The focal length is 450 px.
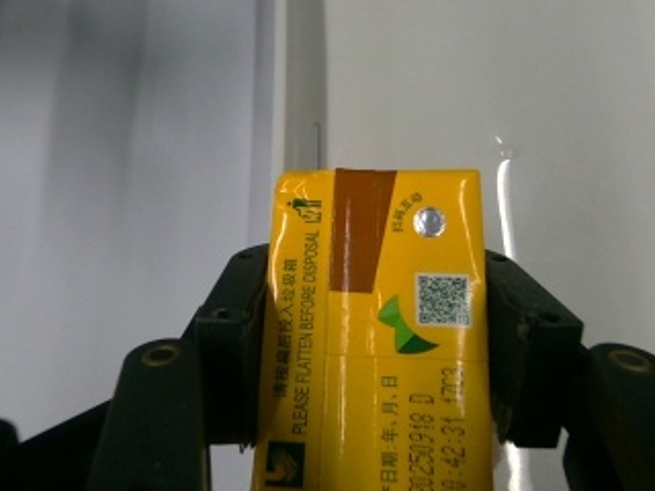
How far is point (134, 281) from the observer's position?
193 millimetres

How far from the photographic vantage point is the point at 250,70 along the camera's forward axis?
0.221m

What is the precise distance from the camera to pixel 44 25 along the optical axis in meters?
0.231

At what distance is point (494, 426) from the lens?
7.9 cm

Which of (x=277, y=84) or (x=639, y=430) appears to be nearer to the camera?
(x=639, y=430)

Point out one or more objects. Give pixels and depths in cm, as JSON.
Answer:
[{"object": "carton", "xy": [375, 338], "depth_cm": 7.7}]

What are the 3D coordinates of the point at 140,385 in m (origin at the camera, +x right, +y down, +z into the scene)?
(-0.026, 0.019, 0.060)

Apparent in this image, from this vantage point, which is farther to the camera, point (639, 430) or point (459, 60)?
point (459, 60)

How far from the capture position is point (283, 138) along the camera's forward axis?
6.53 inches

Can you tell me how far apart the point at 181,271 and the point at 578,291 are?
16.7 centimetres

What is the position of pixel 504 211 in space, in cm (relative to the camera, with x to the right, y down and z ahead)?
(7.7, -1.5, 19.4)

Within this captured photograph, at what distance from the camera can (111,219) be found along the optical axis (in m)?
0.201

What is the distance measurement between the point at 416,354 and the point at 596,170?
0.168m

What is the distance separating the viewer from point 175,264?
0.194 m

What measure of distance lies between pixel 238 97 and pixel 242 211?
0.197 ft

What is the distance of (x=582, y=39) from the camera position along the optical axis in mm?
217

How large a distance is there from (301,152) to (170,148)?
2.67 inches
